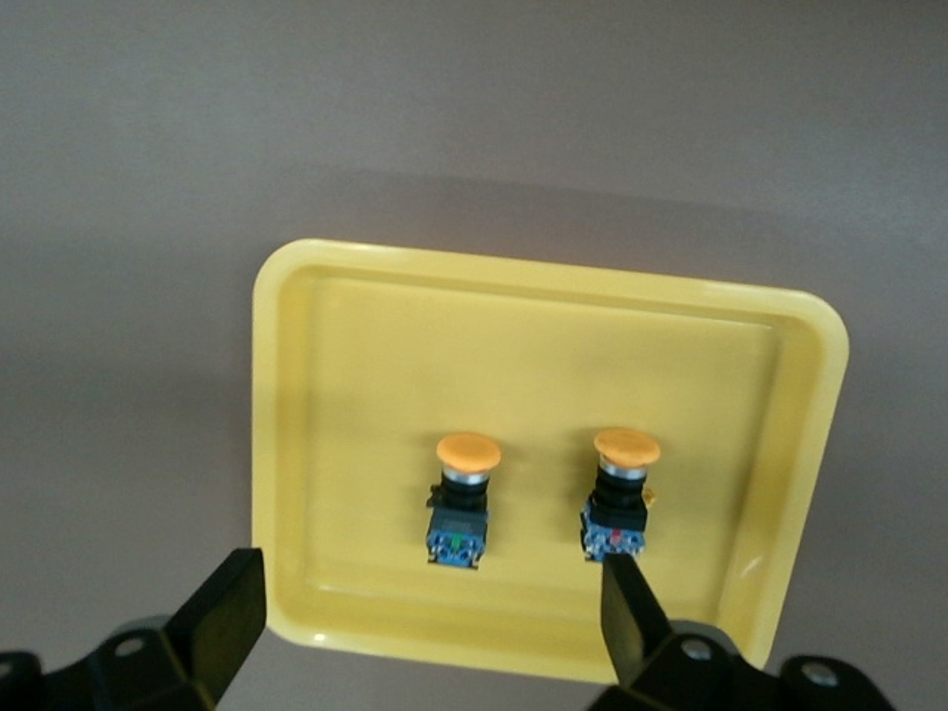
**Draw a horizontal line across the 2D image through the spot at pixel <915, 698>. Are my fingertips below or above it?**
above

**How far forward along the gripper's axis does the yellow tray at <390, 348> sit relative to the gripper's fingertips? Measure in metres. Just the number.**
0.195

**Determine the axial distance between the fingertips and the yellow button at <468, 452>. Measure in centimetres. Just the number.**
17.8

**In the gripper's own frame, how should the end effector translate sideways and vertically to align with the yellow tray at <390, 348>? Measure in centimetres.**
4.1 left, 4.3 up

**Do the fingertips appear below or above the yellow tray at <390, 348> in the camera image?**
below

